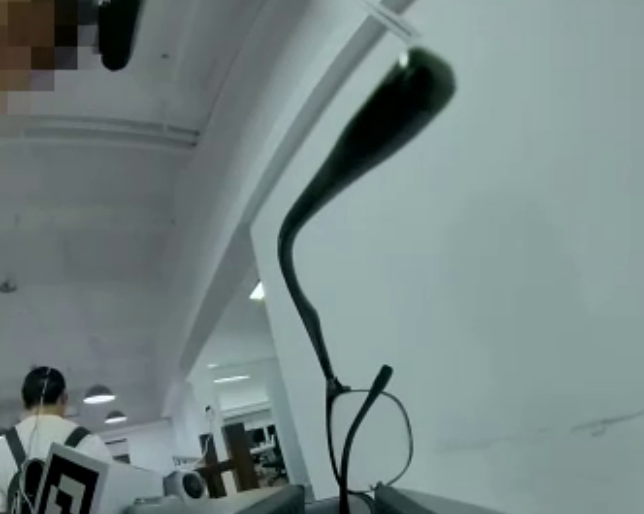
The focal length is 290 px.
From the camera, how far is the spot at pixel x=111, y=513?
About 0.09 m from the camera.
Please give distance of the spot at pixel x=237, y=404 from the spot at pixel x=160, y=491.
Around 5.00 m, point to point.
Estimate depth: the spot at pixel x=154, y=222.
3.23 m or so.
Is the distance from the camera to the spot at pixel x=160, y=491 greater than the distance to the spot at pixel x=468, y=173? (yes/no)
no
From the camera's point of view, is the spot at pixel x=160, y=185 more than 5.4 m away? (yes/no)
no
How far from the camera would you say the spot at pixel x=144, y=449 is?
Looks like 4.52 m.
